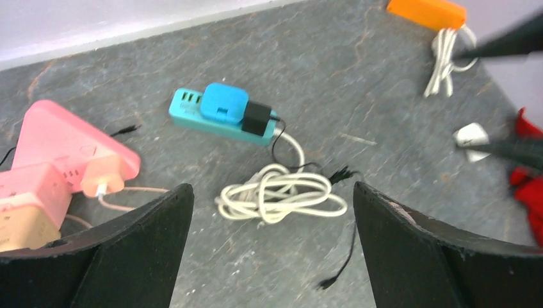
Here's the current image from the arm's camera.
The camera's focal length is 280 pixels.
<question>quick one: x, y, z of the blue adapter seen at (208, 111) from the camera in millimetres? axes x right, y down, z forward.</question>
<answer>-97, -61, 397</answer>
